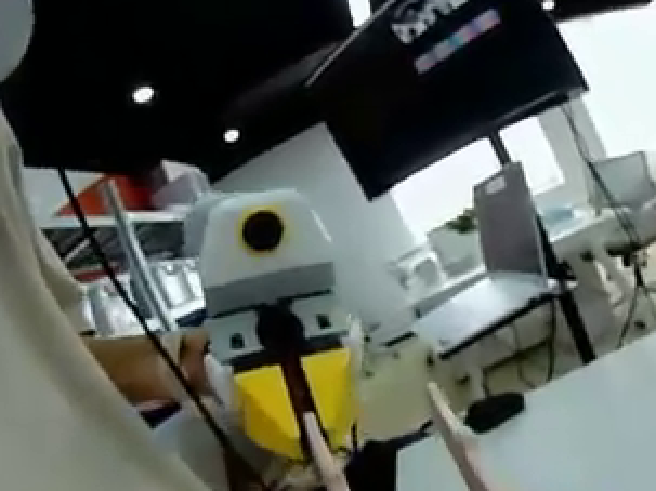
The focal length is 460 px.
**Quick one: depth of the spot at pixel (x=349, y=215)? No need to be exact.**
187 inches

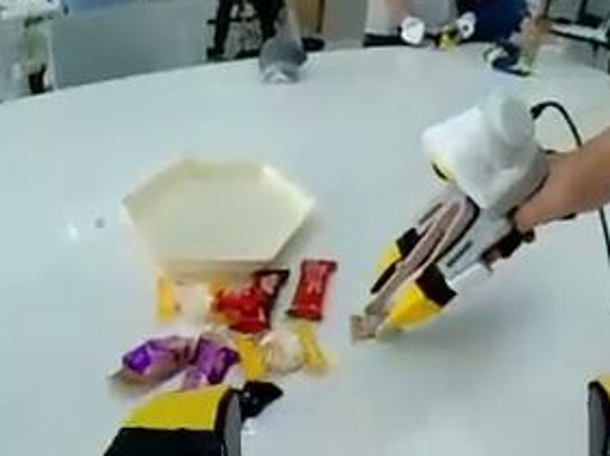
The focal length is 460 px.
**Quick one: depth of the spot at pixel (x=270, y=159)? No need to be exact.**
26 inches

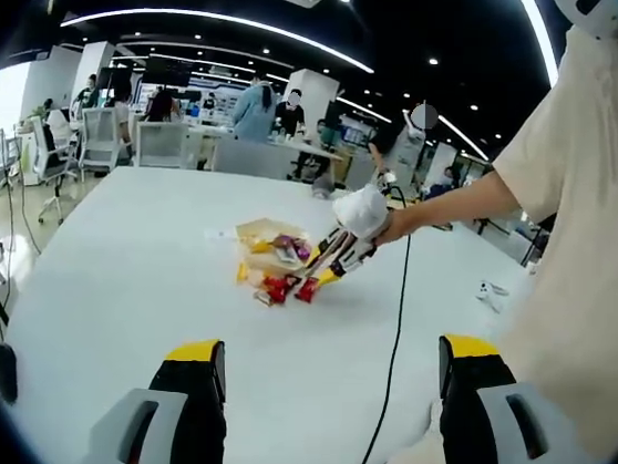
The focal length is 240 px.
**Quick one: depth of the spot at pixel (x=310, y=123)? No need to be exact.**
199 inches

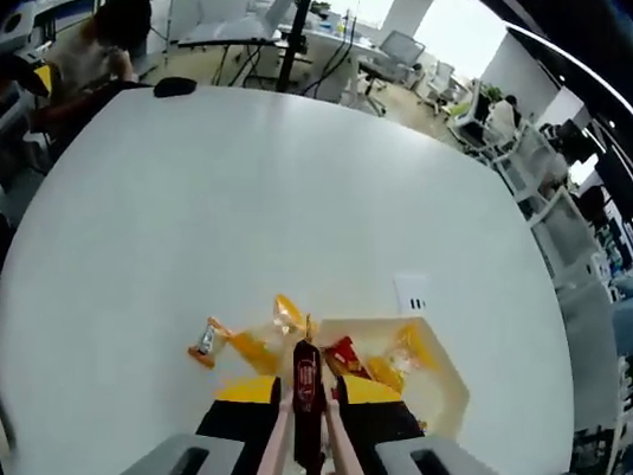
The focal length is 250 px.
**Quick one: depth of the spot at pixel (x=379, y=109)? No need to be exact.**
96 inches

